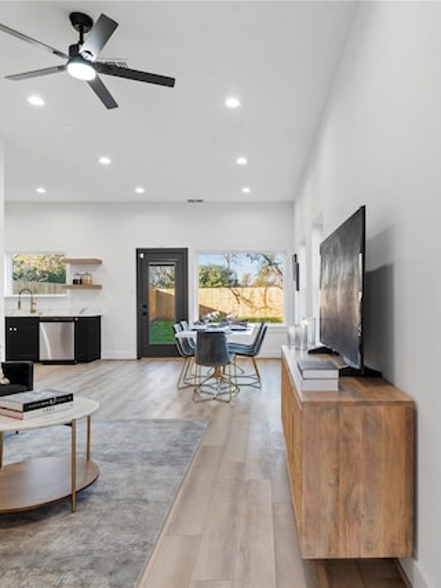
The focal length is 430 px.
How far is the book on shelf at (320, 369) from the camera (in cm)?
202.3
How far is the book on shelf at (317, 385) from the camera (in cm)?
201.4
